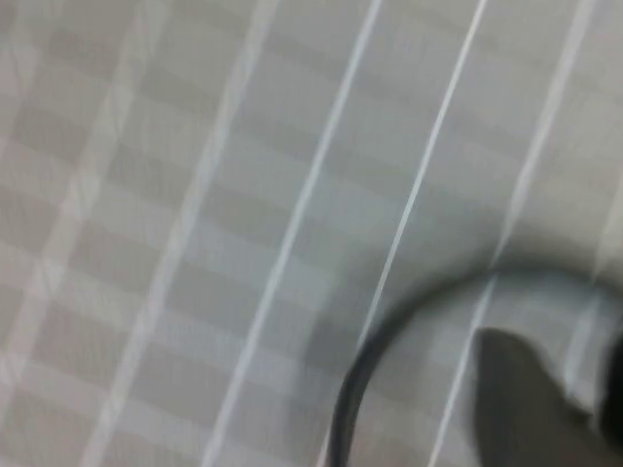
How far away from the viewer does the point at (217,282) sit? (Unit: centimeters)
35.9 cm

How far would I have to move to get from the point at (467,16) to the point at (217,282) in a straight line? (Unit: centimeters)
21.0 cm

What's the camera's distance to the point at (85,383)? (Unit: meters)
0.343 m

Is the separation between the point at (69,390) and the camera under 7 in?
no

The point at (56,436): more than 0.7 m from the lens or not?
no

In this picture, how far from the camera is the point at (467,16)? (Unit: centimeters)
40.4 cm

